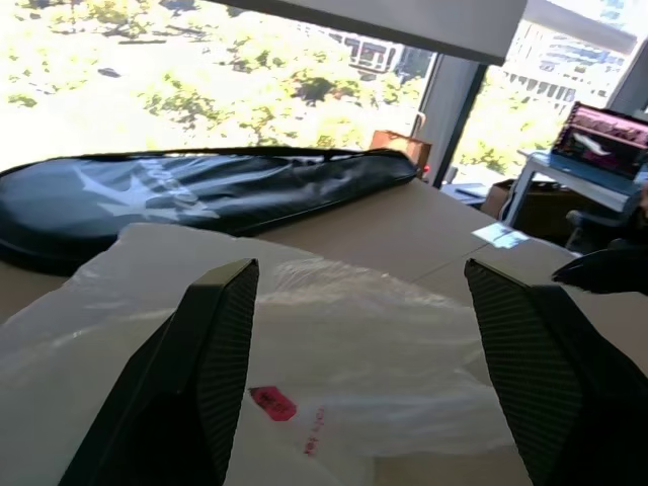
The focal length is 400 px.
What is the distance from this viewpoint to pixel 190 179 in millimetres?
523

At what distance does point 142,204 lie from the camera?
452 mm

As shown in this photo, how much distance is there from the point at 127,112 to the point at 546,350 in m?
1.01

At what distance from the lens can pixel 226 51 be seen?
99.7cm

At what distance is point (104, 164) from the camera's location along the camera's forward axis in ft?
1.71

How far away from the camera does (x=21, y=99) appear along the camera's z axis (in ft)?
2.50

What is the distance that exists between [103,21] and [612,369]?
3.259ft

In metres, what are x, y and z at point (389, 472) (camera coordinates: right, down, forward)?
(0.042, 0.147, 0.256)

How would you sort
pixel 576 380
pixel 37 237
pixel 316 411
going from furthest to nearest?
pixel 37 237 → pixel 316 411 → pixel 576 380

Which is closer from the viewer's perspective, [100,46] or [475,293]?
[475,293]

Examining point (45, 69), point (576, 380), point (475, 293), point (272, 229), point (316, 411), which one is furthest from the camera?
point (45, 69)

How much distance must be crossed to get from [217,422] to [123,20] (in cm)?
97.4

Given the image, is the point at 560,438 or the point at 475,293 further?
the point at 475,293

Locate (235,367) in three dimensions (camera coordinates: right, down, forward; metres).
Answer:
(-0.017, 0.024, 0.078)

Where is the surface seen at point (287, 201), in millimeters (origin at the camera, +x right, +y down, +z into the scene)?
(-49, -57, 535)

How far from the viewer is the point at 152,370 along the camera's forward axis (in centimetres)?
6.1

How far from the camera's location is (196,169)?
552 mm

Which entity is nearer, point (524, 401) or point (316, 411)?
point (524, 401)

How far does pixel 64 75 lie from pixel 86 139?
0.13m

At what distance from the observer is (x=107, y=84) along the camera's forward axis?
33.36 inches

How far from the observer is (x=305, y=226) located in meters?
0.54

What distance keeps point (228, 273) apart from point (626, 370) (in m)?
0.07

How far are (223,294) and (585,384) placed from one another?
0.06m
